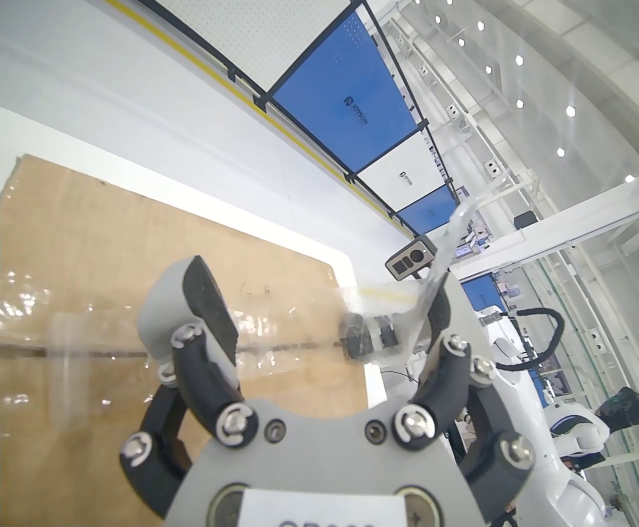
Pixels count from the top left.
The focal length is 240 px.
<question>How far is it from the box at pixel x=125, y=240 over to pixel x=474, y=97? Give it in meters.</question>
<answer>It's about 7.829 meters.</answer>
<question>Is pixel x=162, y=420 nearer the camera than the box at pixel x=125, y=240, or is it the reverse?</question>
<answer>Pixel x=162, y=420.</answer>
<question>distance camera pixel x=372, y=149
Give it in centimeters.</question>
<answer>The depth is 286.9 centimeters.</answer>
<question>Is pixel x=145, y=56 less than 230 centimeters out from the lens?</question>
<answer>yes</answer>
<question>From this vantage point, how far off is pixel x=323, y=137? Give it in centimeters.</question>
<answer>About 260.0 centimeters from the camera.</answer>
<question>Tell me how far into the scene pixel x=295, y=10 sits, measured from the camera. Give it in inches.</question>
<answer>Roughly 61.8 inches from the viewpoint.</answer>
